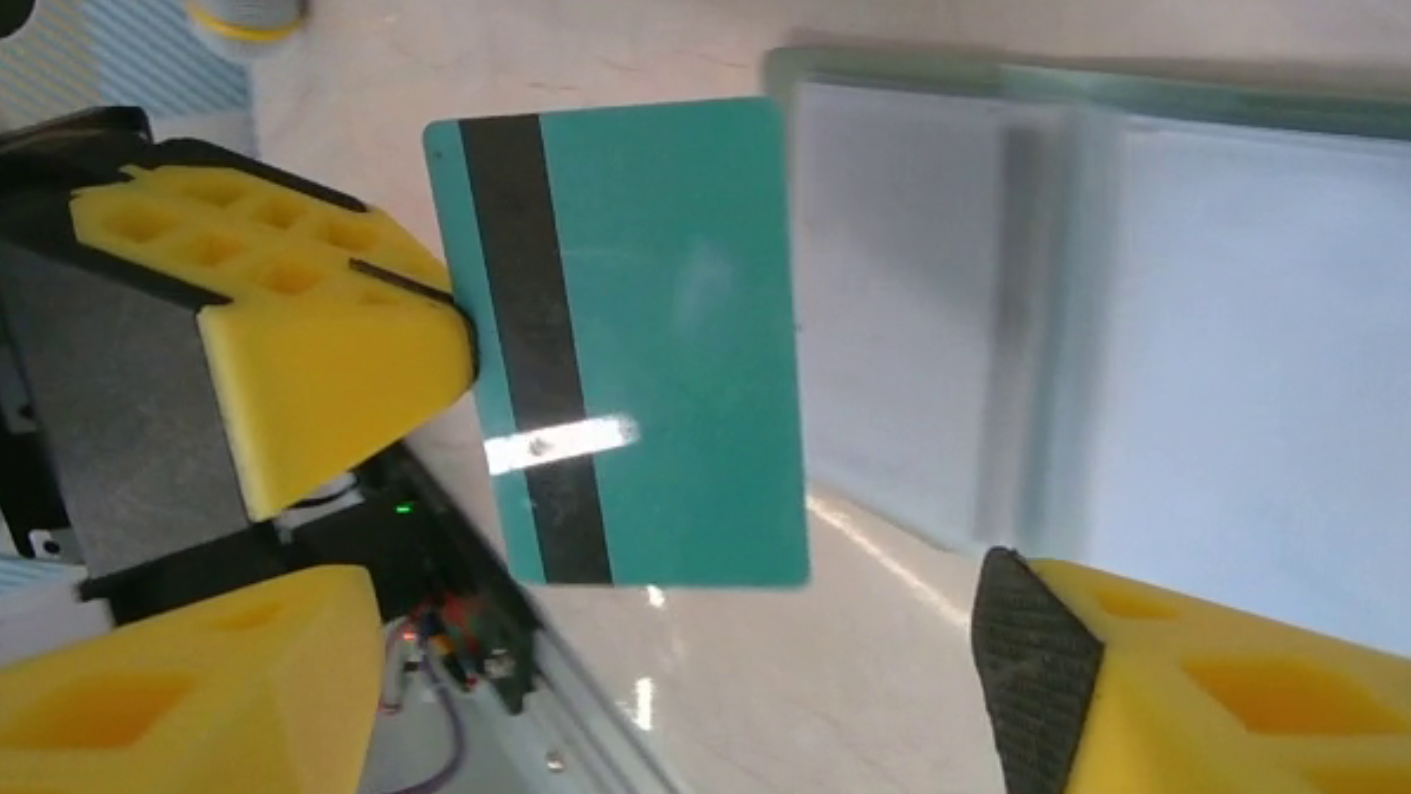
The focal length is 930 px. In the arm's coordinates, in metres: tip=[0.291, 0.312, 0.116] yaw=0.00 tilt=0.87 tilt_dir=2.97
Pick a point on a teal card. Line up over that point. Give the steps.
Teal card: at (613, 235)
Spot straight below the gripper: (1132, 345)
Error right in the picture ~ -0.050 m
Error up in the picture ~ 0.022 m
Picture right, in the arm's axes = (cos(yaw), sin(yaw)) = (cos(0.00), sin(0.00)) = (1.000, 0.000)
Picture up, in the arm's axes = (-sin(yaw), cos(yaw)) = (0.000, 1.000)
Move = error right * picture right + error up * picture up = -0.050 * (1.000, 0.000) + 0.022 * (0.000, 1.000) = (-0.050, 0.022) m
Target = tip + move = (0.291, 0.312) + (-0.050, 0.022) = (0.241, 0.334) m
Distance to move = sqrt((-0.050)**2 + 0.022**2) = 0.055 m
Lined up before moving (within 0.02 m)? 0.055 >= 0.02, so no
